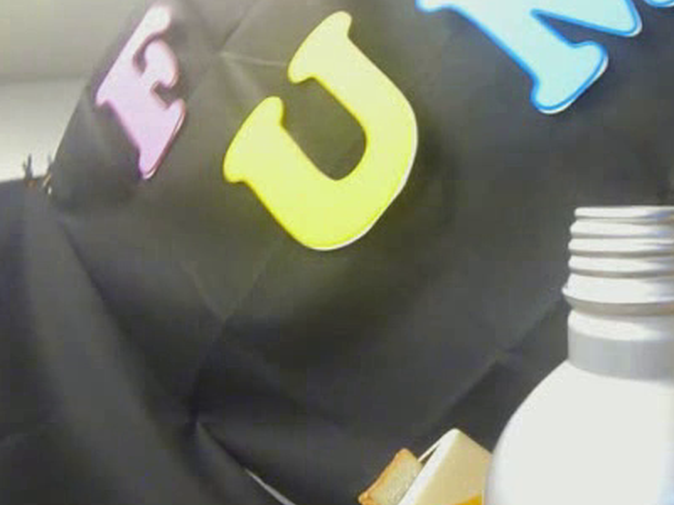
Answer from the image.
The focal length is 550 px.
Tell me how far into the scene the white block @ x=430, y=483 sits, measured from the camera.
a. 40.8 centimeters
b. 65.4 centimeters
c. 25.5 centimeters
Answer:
a
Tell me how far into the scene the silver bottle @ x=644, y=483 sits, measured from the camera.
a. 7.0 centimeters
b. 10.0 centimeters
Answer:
a
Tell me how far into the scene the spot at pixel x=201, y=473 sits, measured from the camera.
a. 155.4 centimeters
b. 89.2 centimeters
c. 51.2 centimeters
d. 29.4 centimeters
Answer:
b
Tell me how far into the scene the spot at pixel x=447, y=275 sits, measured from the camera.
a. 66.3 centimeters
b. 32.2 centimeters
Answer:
a
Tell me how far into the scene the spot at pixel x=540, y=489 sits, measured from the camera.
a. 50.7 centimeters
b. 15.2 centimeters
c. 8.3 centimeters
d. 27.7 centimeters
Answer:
c
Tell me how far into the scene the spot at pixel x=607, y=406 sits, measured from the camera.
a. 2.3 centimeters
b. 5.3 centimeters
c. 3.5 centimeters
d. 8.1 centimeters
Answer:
d
